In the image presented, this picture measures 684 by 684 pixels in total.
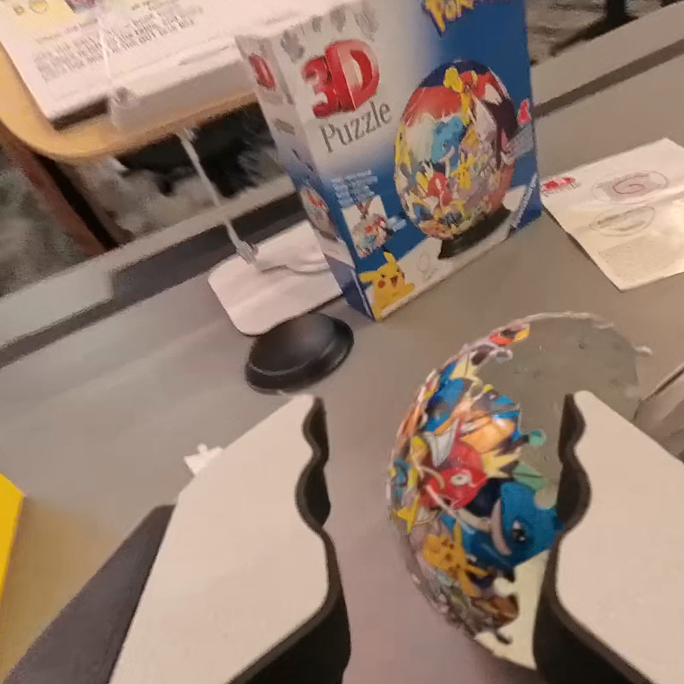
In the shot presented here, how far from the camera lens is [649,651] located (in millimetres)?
52

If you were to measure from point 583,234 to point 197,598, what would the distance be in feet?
1.417

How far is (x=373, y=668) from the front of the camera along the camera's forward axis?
0.210m

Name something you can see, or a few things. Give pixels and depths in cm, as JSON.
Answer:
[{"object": "puzzle box", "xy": [414, 124], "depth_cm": 38.3}, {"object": "partly built puzzle ball", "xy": [467, 488], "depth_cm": 14.0}, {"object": "black round stand", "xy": [299, 349], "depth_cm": 41.3}, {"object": "paper leaflet", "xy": [673, 210], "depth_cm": 39.9}, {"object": "grey table", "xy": [130, 408], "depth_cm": 45.3}]

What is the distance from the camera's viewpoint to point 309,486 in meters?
0.096

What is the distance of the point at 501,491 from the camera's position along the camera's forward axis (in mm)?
134

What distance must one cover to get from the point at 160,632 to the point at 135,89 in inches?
15.89

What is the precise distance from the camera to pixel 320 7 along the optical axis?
34.4 cm

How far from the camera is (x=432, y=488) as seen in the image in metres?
0.151

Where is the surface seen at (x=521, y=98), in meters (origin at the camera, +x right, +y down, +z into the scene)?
(0.145, -0.181, 0.415)

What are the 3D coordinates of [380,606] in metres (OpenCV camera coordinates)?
(0.020, 0.131, 0.232)

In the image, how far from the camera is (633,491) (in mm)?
80

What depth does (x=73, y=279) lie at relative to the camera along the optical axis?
2.393 feet
